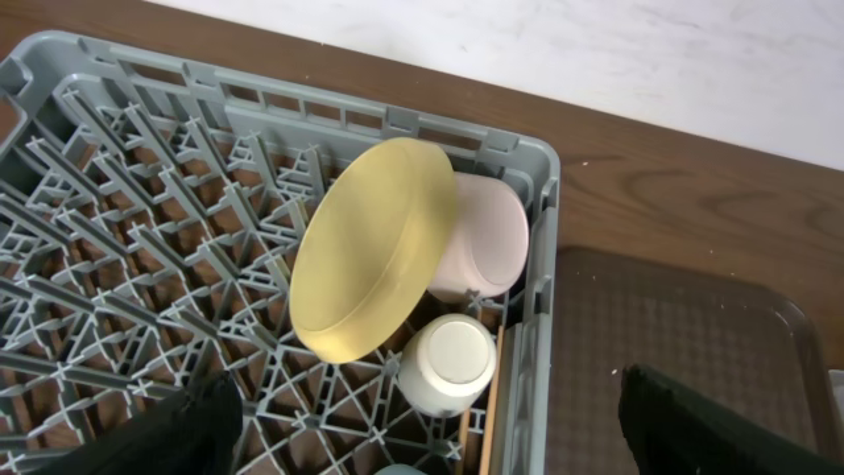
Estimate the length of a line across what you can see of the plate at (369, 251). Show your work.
Physical size ≈ 16.7 cm
Edge pixels: (314, 352), (431, 142)
Apparent size = sqrt((431 - 314)^2 + (352 - 142)^2) = 240 px
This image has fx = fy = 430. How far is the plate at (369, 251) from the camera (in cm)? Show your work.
Depth = focal length * physical size / apparent size = 430 * 16.7 / 240 = 29.9 cm
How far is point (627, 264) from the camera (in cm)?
46.5
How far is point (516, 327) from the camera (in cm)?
36.9
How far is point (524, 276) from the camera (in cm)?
40.7
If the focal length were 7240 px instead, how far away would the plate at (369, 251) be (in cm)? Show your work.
Depth = focal length * physical size / apparent size = 7240 * 16.7 / 240 = 503.8 cm
